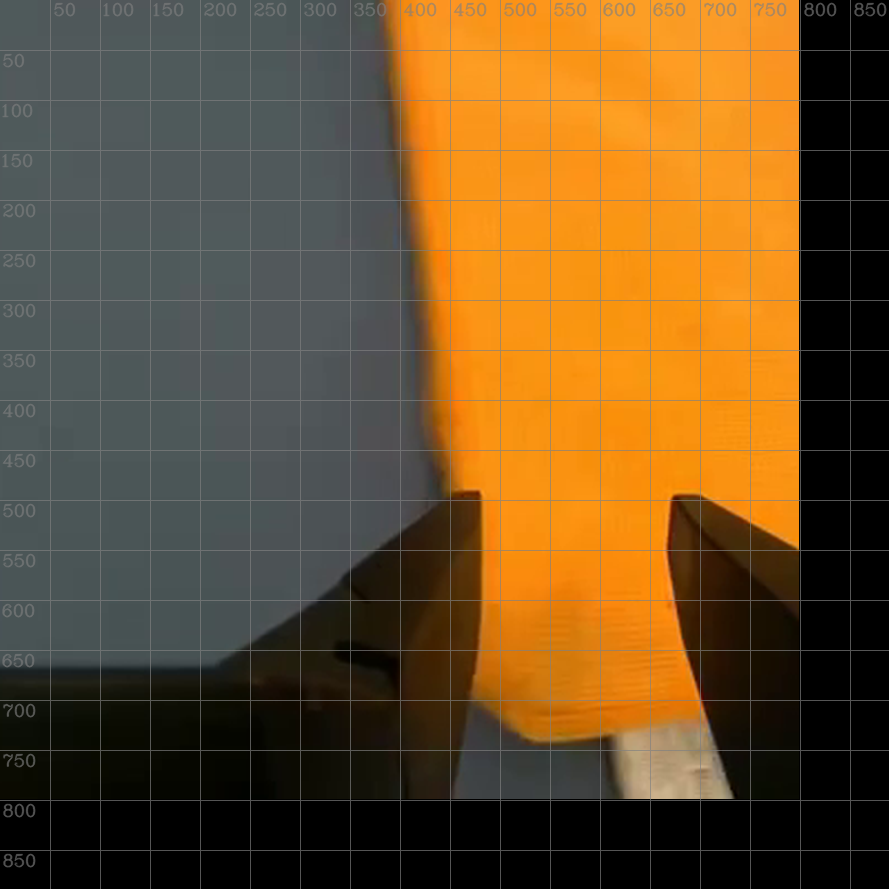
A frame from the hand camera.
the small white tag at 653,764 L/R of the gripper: right
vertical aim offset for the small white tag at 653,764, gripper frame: down 6.4 centimeters
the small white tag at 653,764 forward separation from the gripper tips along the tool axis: 1.4 centimeters
